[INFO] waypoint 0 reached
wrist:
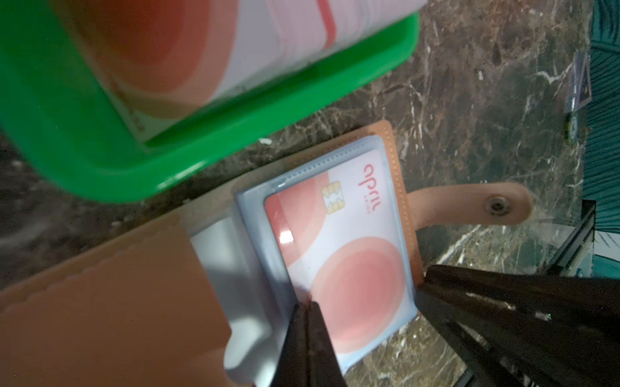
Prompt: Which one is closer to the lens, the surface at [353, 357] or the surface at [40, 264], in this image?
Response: surface at [40, 264]

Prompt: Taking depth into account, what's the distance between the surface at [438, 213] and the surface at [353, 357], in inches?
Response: 2.9

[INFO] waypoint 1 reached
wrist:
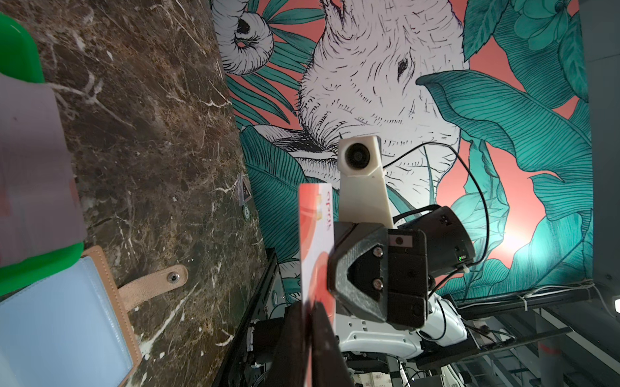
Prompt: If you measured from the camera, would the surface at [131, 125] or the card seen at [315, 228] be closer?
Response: card seen at [315, 228]

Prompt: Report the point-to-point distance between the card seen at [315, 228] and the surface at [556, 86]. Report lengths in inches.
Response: 33.2

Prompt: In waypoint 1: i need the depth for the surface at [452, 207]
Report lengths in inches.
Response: 25.3

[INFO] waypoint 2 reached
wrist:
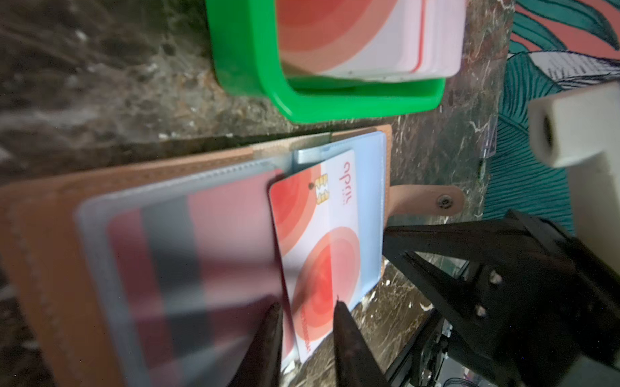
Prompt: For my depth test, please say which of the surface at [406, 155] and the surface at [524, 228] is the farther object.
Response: surface at [406, 155]

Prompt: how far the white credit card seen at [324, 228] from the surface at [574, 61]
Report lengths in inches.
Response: 22.7

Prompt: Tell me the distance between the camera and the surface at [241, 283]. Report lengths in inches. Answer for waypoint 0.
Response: 3.3

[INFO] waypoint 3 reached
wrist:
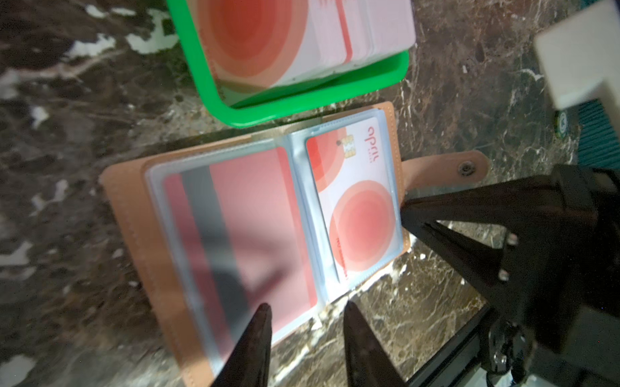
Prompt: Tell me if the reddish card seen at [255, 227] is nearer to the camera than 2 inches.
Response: No

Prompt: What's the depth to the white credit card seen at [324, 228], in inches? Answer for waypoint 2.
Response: 4.2

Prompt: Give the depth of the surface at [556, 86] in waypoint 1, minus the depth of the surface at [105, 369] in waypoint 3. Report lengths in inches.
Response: 19.3

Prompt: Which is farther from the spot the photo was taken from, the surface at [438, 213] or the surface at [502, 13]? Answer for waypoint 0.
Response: surface at [502, 13]

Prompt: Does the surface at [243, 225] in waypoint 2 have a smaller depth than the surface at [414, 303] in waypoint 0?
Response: Yes

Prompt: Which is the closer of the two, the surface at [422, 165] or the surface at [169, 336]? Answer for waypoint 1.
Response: surface at [169, 336]

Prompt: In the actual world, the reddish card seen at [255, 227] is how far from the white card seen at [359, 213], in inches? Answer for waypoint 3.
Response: 2.5

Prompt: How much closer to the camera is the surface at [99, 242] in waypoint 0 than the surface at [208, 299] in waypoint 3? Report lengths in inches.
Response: 1.3

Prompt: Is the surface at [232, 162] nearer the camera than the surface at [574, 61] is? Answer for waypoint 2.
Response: Yes

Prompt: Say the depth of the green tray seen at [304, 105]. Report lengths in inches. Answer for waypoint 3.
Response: 3.3

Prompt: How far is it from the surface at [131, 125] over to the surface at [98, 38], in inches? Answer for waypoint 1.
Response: 3.1

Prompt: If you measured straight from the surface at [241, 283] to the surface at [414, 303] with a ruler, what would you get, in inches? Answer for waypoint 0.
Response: 3.4

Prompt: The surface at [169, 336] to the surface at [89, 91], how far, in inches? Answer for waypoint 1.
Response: 9.2

